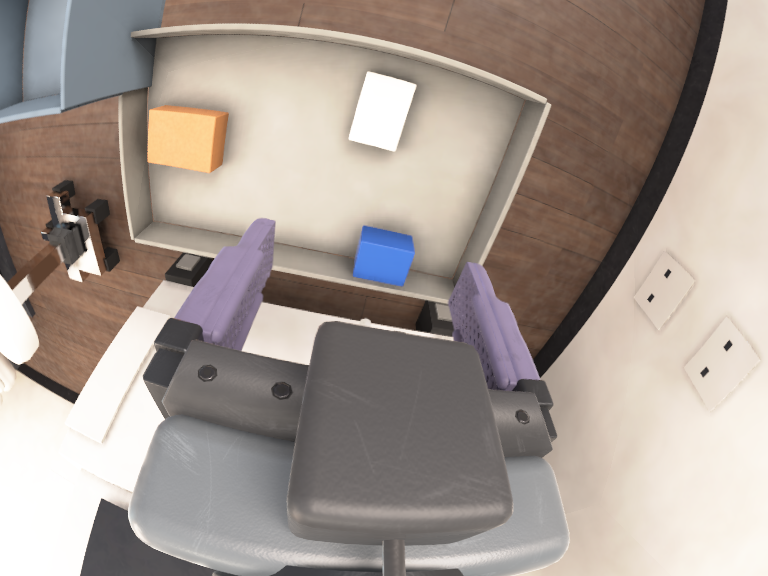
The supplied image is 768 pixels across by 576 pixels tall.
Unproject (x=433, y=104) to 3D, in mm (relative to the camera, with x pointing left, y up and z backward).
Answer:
(-62, 229, -350)

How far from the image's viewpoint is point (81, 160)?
82.4 centimetres

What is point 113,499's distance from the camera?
0.430m

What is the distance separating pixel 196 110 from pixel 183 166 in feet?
0.256

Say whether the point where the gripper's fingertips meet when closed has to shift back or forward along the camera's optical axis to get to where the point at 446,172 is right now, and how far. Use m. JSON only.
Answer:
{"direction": "forward", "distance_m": 0.249}

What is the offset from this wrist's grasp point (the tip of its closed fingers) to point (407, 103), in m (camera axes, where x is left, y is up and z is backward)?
(-0.036, 0.206, -0.176)

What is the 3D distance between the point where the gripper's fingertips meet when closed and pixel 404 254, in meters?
0.275

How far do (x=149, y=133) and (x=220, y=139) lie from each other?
109 mm

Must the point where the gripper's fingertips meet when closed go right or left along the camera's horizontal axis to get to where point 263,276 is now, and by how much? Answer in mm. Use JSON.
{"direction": "left", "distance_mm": 48}

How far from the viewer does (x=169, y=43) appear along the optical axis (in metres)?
0.271

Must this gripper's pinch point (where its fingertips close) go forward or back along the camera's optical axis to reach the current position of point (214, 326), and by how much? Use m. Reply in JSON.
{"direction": "back", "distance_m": 0.072}

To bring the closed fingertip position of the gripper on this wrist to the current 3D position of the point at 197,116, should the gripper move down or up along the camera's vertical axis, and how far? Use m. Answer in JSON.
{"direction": "up", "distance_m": 0.202}

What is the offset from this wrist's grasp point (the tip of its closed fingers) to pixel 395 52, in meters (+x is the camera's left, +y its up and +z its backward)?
(-0.021, 0.248, -0.129)

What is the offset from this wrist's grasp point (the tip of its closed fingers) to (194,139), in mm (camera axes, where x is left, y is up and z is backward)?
(235, 178, -171)

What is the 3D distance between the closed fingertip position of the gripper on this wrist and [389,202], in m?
0.297

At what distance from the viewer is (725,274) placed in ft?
1.824

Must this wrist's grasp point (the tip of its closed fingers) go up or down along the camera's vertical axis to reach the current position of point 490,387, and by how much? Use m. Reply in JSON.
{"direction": "down", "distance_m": 0.049}

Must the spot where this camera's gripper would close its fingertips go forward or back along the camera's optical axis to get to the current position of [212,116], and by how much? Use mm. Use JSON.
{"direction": "forward", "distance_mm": 156}

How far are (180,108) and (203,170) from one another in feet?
0.326

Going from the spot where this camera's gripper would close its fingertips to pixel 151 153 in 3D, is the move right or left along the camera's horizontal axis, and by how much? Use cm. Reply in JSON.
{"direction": "left", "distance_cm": 31.3}
